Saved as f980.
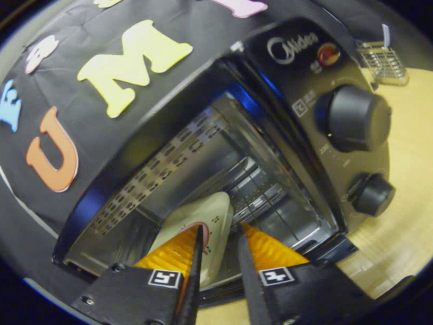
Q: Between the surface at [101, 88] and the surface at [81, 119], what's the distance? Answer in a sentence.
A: The straight-line distance between the surface at [101, 88] and the surface at [81, 119] is 127 millimeters.
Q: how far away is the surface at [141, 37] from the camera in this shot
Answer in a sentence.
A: Measured from the camera, the surface at [141, 37] is 366 millimeters away.
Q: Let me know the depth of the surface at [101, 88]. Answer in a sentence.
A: Relative to the camera, the surface at [101, 88] sits at a depth of 393 millimeters.
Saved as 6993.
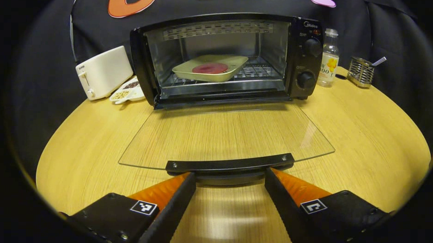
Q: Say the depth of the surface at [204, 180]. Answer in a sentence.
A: From the viewpoint of this photo, the surface at [204, 180] is 147 millimeters away.
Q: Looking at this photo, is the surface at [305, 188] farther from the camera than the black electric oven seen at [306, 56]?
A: No.
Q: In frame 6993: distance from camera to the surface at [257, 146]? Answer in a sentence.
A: The surface at [257, 146] appears at a camera distance of 197 millimeters.
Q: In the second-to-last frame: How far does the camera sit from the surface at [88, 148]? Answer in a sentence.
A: Along the camera's viewing axis, the surface at [88, 148] is 427 millimeters out.
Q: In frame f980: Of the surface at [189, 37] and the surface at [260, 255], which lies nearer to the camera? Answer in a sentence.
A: Out of the surface at [189, 37] and the surface at [260, 255], closest to the camera is the surface at [260, 255].
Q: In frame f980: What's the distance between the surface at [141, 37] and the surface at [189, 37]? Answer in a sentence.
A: distance from the surface at [141, 37] to the surface at [189, 37] is roughly 163 millimeters
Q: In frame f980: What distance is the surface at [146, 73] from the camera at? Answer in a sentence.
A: Relative to the camera, the surface at [146, 73] sits at a depth of 408 millimeters.
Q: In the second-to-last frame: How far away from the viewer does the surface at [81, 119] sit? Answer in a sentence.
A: The surface at [81, 119] has a depth from the camera of 401 millimeters.
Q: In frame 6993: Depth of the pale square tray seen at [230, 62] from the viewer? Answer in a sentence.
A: From the look of it, the pale square tray seen at [230, 62] is 313 millimeters from the camera.
